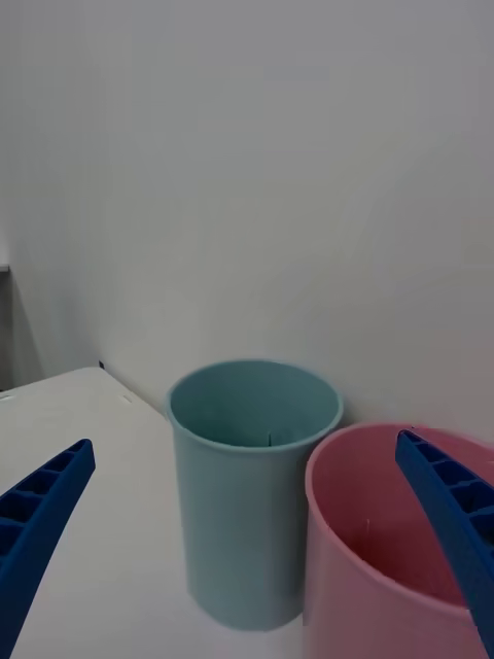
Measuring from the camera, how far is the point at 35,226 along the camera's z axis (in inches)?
40.77

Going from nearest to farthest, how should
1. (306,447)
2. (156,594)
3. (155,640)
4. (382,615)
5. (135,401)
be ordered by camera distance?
(382,615) < (306,447) < (155,640) < (156,594) < (135,401)

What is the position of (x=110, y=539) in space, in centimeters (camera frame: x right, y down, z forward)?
(-16.2, 25.3, 49.1)

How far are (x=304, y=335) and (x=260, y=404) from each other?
0.09m

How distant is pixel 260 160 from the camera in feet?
1.40

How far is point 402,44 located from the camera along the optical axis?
0.978 feet

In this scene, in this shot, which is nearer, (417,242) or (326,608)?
(326,608)

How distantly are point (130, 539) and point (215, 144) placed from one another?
48.5cm

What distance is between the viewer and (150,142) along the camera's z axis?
57.1 centimetres

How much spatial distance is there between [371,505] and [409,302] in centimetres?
18.0

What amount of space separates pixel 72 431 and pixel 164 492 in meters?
0.23

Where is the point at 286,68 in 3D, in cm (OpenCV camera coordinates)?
(4.1, -24.9, 37.7)

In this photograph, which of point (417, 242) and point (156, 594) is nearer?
point (417, 242)

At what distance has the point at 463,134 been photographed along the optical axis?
0.926 feet

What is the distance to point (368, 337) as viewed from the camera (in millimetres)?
382

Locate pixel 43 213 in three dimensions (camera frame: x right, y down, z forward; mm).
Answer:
(-480, -287, 968)

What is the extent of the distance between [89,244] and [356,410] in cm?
64.5

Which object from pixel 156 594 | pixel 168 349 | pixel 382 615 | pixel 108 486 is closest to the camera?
pixel 382 615

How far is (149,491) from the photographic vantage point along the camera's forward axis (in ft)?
1.86

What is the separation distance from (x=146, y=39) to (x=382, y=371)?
511 millimetres

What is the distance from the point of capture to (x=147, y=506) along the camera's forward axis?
0.54 m

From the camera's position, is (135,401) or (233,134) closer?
(233,134)

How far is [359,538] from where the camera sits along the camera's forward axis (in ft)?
1.19
